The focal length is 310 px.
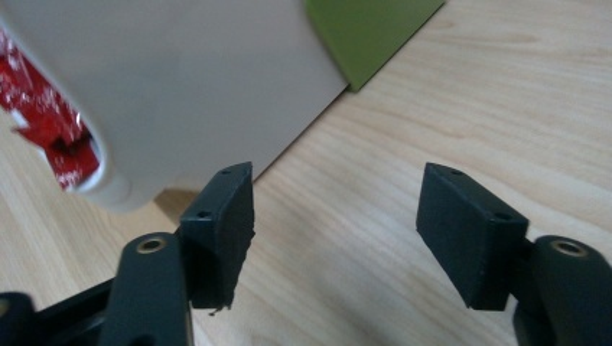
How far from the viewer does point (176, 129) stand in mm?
111

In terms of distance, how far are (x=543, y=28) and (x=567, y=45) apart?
2.2 cm

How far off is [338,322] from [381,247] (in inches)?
1.32

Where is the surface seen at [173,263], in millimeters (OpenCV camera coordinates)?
(-26, 18, 61)

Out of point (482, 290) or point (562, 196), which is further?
point (562, 196)

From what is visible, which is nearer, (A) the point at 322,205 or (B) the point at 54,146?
(B) the point at 54,146

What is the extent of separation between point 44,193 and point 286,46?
171mm

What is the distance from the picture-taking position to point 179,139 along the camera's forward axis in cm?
11.4

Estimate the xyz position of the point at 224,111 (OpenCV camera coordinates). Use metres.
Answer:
(-0.032, -0.024, 0.125)

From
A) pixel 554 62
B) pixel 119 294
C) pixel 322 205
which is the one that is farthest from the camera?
pixel 554 62

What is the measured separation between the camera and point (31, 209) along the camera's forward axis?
0.588 ft

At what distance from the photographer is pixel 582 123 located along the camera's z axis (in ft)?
0.478

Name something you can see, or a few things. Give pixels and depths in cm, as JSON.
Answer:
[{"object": "box wall", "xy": [181, 80], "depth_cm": 10.5}]

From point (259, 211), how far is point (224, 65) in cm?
6.8

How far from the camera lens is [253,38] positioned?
11.9 cm

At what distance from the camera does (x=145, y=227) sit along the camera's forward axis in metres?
0.157

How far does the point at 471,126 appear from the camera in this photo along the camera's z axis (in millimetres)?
157

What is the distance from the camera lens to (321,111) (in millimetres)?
174
